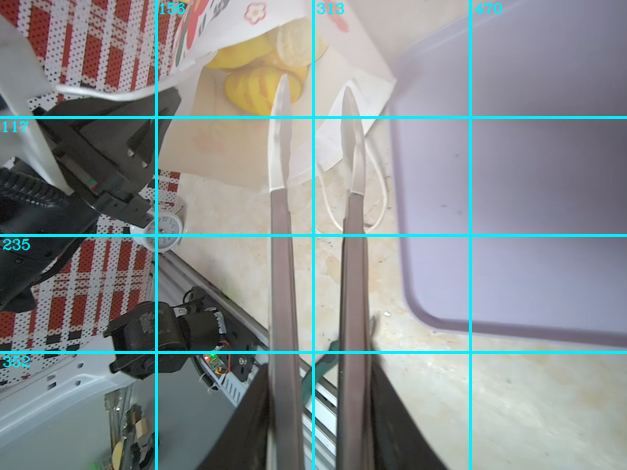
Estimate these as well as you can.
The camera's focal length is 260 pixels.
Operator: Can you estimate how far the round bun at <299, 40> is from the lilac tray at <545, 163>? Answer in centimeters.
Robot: Around 27.8cm.
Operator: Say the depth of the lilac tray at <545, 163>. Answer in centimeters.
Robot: Around 20.6cm.
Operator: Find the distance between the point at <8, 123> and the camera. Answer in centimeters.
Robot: Around 13.5cm.
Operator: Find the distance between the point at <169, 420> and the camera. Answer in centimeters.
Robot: Around 56.0cm.
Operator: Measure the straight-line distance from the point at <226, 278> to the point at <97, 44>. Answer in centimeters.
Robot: Around 47.1cm.
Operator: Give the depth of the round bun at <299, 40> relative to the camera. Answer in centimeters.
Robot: Around 30.8cm.
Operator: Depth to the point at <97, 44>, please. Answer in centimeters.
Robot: Around 48.3cm.
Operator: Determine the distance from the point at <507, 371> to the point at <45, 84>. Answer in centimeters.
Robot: Around 36.0cm.
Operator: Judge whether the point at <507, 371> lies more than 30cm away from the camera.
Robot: No.
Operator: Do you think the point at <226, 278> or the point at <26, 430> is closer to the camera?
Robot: The point at <26, 430>.
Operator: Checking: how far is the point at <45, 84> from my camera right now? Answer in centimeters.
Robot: Around 13.8cm.
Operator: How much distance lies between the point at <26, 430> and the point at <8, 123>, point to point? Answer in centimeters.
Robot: Around 35.0cm.
